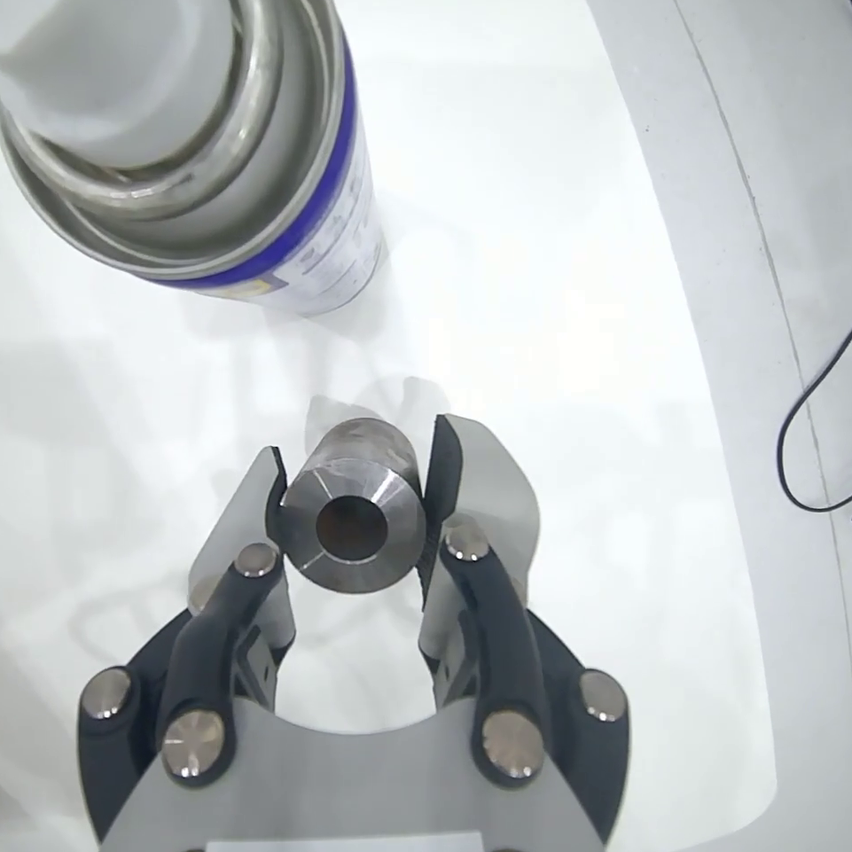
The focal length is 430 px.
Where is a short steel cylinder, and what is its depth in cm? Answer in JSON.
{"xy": [354, 531], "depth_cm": 10.3}
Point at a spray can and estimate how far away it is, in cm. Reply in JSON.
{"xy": [191, 141], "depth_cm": 4.1}
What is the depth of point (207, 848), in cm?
5.0
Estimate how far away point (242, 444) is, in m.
0.155
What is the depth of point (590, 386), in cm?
14.1
